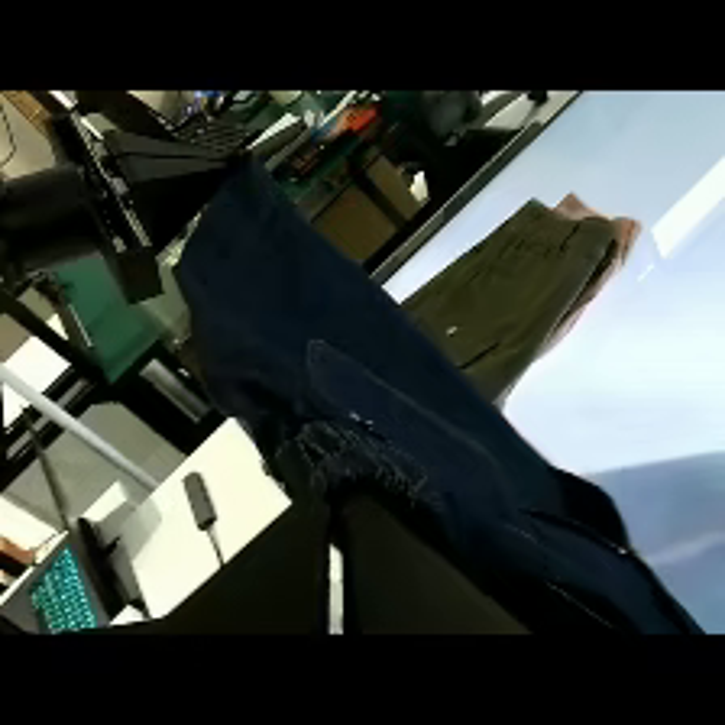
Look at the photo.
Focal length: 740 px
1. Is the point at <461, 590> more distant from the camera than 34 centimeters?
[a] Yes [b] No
[b]
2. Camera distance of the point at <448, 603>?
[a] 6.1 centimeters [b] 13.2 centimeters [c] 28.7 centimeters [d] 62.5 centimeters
[b]
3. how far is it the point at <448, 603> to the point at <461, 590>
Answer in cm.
0.5 centimeters
